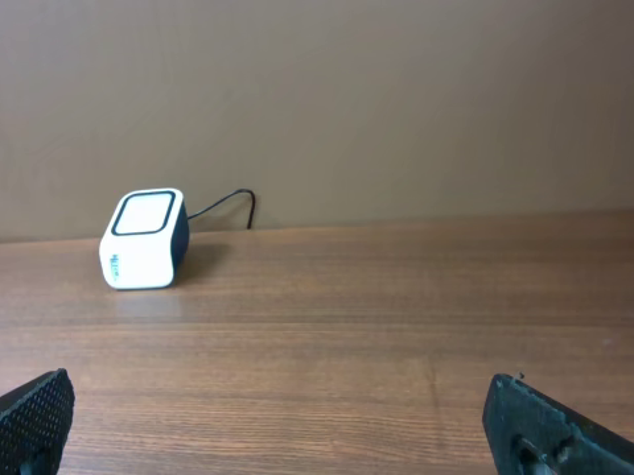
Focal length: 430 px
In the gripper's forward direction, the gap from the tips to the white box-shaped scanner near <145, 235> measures 386 mm.
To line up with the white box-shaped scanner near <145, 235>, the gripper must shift left.
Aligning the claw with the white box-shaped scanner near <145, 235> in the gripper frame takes 159 mm left and 138 mm down.
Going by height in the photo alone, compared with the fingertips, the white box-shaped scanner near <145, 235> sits higher.
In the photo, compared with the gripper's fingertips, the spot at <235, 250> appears higher.
